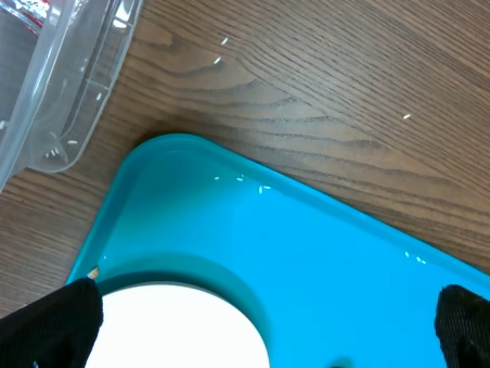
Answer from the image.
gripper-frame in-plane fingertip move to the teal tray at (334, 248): Right by 5.7 centimetres, down by 12.4 centimetres.
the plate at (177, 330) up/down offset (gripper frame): Down by 17.4 centimetres.
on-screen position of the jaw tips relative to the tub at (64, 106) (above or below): Below.
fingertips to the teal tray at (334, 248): 22.6 centimetres.
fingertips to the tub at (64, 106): 22.0 centimetres.
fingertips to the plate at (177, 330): 23.4 centimetres.
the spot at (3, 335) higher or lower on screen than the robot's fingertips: Lower.
